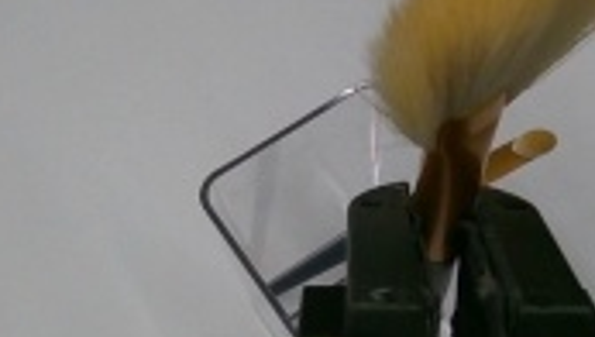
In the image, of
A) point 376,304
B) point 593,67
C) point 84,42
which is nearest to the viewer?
point 376,304

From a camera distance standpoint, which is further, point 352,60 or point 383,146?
point 352,60

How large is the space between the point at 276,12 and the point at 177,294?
137 millimetres

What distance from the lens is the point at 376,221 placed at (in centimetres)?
10.5

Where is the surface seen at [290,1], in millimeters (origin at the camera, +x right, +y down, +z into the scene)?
(-2, -77, 348)

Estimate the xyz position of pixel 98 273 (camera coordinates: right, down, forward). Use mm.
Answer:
(-77, 41, 298)

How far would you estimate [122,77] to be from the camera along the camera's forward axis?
33.7 cm

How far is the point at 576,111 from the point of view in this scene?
0.31 m

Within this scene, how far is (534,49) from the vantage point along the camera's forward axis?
0.299ft

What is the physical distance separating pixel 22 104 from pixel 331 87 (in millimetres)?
134

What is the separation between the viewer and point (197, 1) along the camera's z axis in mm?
352

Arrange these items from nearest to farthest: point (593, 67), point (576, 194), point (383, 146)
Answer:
point (383, 146)
point (576, 194)
point (593, 67)

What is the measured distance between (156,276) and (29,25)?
13.9 centimetres

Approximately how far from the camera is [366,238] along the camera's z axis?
0.10 meters

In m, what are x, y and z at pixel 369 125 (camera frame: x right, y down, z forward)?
(0.022, -0.013, 0.221)

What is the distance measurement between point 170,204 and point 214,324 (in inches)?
2.14

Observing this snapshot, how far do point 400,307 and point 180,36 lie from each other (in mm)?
282

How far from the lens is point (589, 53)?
32.8cm

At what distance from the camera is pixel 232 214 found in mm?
211

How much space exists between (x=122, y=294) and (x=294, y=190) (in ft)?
0.34

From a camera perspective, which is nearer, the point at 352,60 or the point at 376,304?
the point at 376,304

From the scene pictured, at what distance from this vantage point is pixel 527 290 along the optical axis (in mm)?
78
